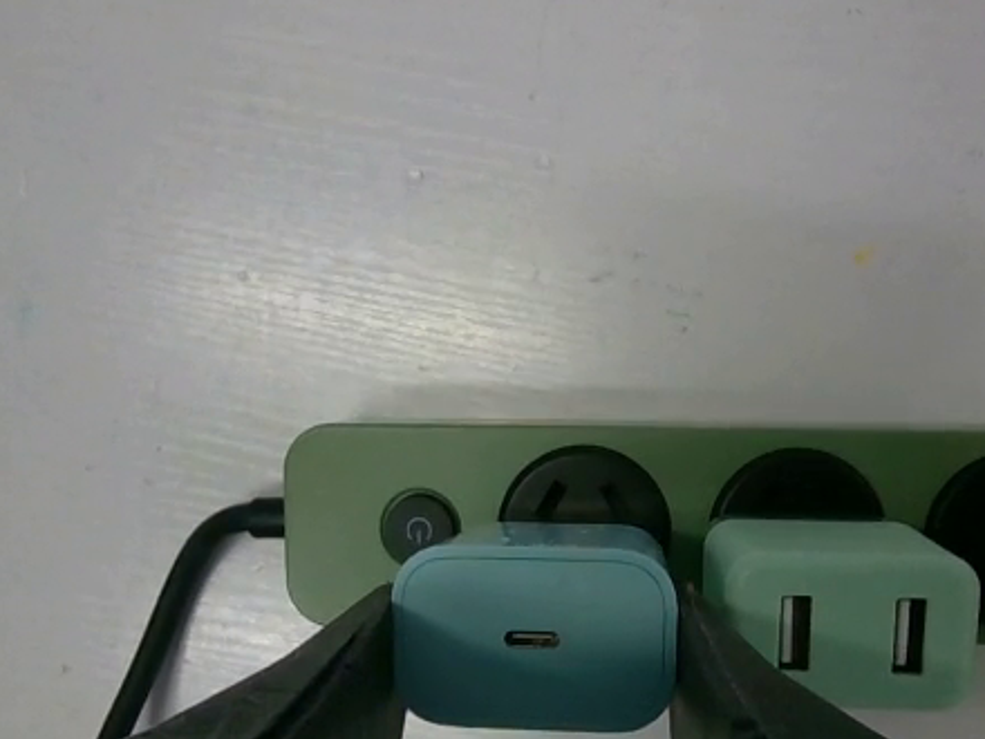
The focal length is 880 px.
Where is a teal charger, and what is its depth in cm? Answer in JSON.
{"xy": [533, 628], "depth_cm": 13.2}
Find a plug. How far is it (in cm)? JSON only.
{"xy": [860, 607], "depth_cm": 13.8}
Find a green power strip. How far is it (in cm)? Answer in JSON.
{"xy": [350, 471], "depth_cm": 18.7}
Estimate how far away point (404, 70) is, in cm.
20.5
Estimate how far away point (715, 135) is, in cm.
20.2
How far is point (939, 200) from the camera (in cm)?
20.0
